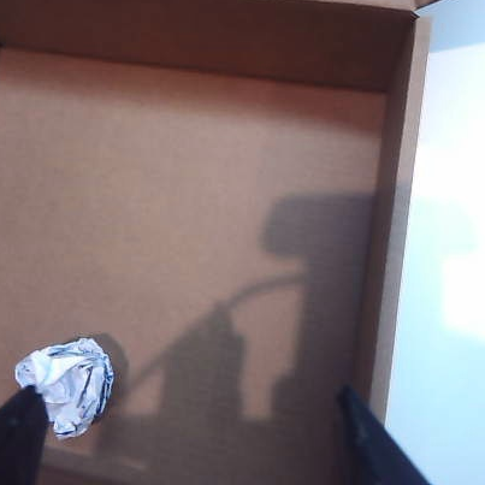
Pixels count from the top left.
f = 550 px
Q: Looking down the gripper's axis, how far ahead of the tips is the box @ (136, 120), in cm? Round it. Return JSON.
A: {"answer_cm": 17}
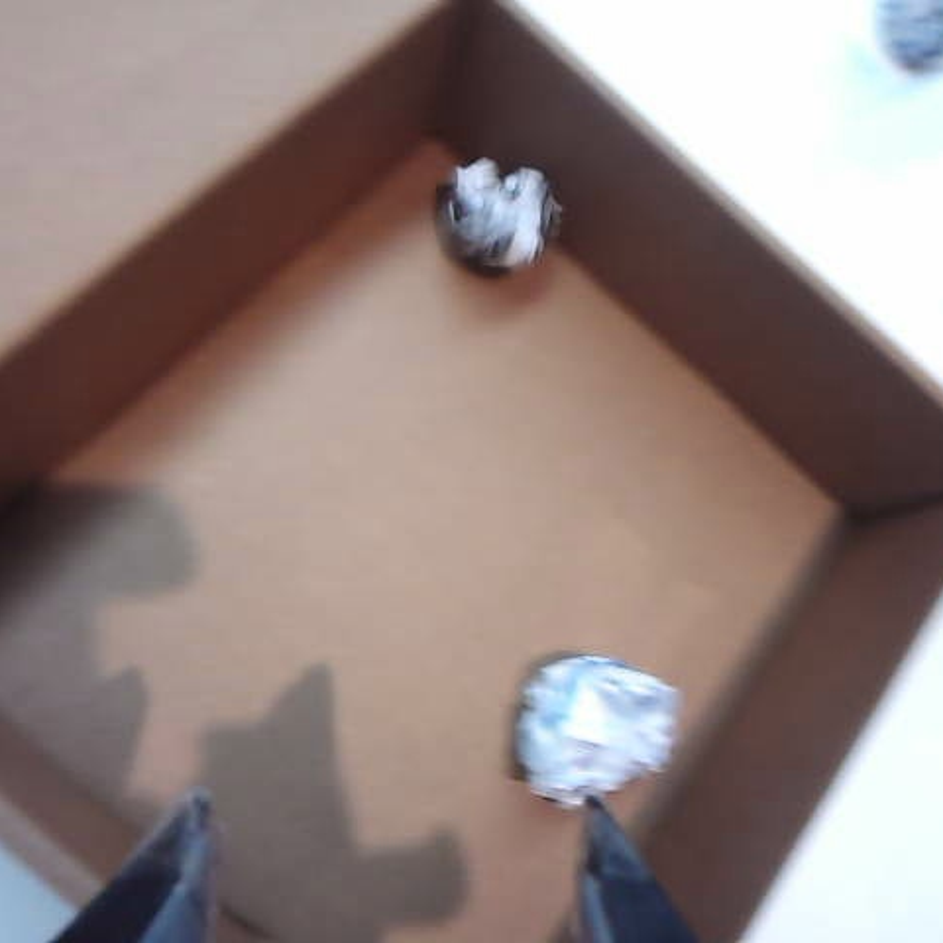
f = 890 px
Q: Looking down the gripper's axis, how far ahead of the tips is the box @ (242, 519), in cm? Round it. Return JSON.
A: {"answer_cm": 14}
